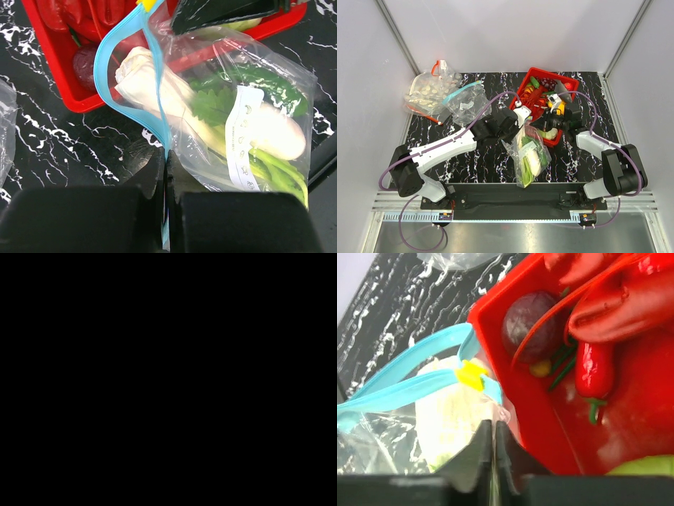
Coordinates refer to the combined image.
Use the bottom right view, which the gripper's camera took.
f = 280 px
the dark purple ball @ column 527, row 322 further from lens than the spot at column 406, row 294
No
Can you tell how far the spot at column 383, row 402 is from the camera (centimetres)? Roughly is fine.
About 16 centimetres
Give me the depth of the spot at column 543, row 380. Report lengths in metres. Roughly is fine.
About 0.28 metres
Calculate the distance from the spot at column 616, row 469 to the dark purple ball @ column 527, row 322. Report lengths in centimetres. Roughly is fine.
About 13 centimetres
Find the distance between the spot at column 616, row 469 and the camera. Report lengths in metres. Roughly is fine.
About 0.17 metres
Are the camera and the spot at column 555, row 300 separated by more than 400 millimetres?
No
